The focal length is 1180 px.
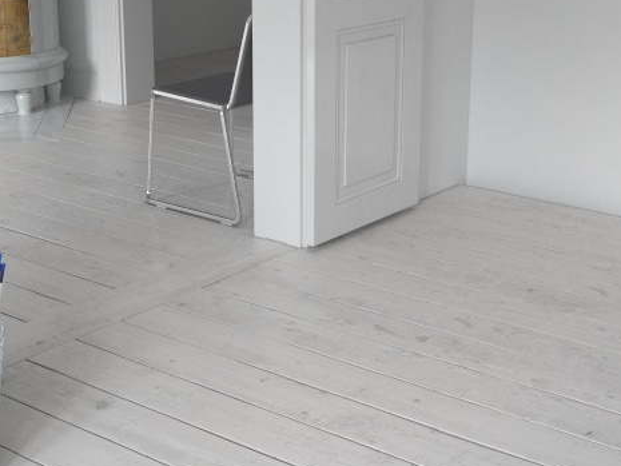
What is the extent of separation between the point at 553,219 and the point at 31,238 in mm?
1954

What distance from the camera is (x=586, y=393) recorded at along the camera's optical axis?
3117mm

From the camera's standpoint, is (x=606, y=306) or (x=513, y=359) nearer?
(x=513, y=359)

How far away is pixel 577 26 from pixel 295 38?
124cm

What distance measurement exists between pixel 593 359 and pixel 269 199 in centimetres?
142

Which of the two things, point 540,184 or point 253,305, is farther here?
point 540,184

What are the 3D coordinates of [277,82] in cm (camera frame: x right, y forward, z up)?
(-12, 410, 52)

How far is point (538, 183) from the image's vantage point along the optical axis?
4.85 meters

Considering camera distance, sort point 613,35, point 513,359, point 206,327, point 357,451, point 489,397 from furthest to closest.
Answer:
point 613,35 → point 206,327 → point 513,359 → point 489,397 → point 357,451

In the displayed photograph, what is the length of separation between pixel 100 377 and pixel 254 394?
429 mm

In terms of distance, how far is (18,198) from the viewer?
4.80m

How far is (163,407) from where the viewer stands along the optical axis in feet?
10.0

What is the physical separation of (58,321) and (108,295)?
0.24 m

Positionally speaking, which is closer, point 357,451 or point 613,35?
point 357,451

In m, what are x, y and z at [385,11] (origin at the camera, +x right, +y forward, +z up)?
(0.27, 4.23, 0.80)

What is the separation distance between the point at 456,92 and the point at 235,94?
100 centimetres

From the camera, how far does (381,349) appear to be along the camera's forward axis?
11.2 feet

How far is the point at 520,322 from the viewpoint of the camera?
3579mm

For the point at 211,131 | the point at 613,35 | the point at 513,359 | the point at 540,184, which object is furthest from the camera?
the point at 211,131

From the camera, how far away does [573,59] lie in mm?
4604

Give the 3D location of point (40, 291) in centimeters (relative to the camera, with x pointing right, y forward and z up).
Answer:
(-85, 383, -18)

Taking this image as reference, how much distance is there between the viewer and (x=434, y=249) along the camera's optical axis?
422cm

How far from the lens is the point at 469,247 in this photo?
167 inches
